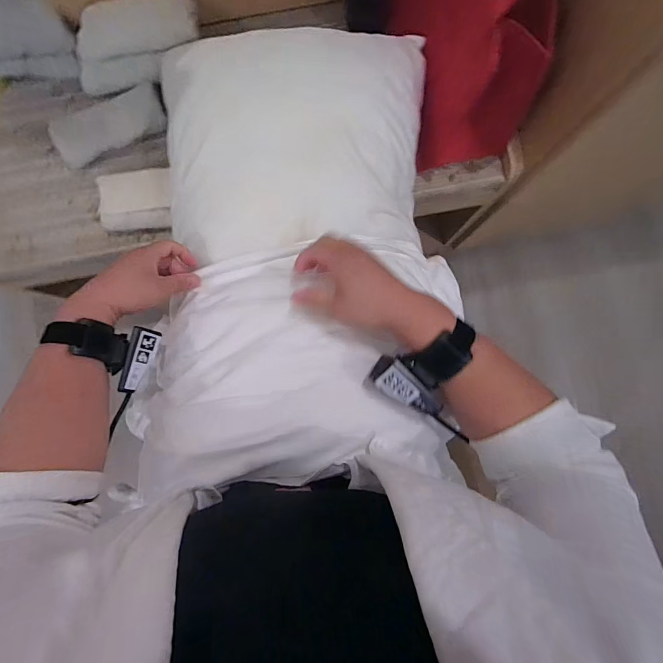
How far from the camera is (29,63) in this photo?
63.0 cm

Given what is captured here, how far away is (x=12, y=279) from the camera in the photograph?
0.652m

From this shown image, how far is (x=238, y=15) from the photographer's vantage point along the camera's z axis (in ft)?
2.229

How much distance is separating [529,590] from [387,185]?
1.429 ft

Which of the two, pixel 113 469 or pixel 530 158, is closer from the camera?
pixel 113 469

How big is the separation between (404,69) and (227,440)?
0.553 meters

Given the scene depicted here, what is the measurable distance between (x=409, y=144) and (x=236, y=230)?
274mm

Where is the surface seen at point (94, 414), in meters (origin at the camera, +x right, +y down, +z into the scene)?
(-0.227, 0.080, 0.346)

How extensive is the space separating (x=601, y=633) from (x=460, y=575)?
64 millimetres

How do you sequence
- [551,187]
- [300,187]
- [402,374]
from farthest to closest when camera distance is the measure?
[551,187] > [300,187] > [402,374]

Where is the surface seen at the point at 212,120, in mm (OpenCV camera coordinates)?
(-158, -281, 481)

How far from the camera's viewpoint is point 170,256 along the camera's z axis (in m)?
0.433

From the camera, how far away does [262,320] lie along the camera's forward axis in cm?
39.8

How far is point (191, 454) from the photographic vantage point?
36.8cm

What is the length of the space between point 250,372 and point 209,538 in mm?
156

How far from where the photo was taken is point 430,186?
640 mm

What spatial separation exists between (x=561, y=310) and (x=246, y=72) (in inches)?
44.07

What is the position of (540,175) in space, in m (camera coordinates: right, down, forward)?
(0.544, -0.406, 0.944)

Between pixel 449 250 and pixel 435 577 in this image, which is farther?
pixel 449 250

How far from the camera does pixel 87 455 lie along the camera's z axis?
33.3cm

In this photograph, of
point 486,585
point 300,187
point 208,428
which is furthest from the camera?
point 300,187

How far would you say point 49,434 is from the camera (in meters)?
0.313

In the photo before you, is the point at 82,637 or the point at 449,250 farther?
the point at 449,250
